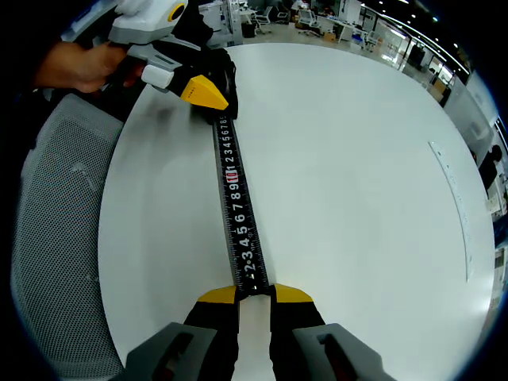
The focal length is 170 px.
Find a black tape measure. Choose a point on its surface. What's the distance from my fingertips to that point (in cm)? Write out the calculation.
Where the fingertips would meet: pixel (261, 278), depth ~ 12.5 cm
Black tape measure: pixel (244, 248), depth ~ 11.4 cm
Forward = object depth - fingertip depth = 11.4 - 12.5 = -1.1 cm
Right of the fingertips ~ -1.3 cm
Down from the fingertips ~ -2.9 cm
Straight-line distance = sqrt(forward**2 + right**2 + down**2) = sqrt((-1.1)**2 + (-1.3)**2 + (-2.9)**2) = 3.4 cm
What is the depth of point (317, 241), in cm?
13.3
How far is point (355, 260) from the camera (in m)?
0.125
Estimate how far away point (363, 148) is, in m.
0.163
